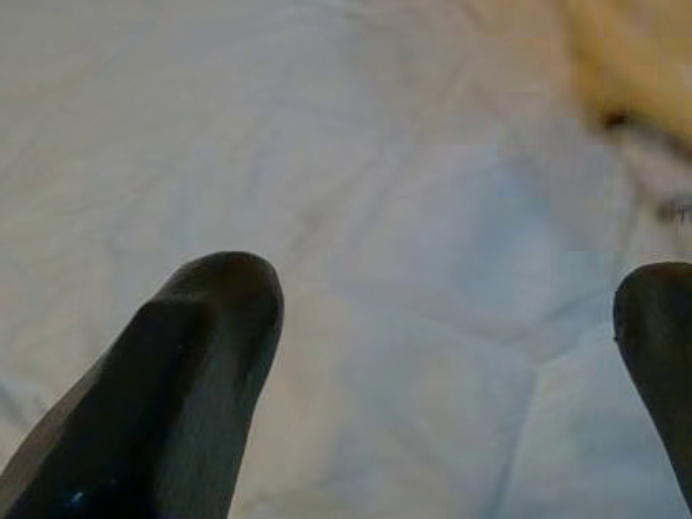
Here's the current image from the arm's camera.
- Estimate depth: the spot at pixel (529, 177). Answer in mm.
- I'd estimate 286 mm.
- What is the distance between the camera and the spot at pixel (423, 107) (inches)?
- The depth is 12.8 in.
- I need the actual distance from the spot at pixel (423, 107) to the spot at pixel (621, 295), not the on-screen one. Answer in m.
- About 0.234 m.
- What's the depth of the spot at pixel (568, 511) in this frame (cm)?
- Somewhere near 23.9 cm.
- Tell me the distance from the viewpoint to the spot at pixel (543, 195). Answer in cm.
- The camera is 28.0 cm from the spot at pixel (543, 195).
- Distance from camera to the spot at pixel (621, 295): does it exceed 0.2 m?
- No.
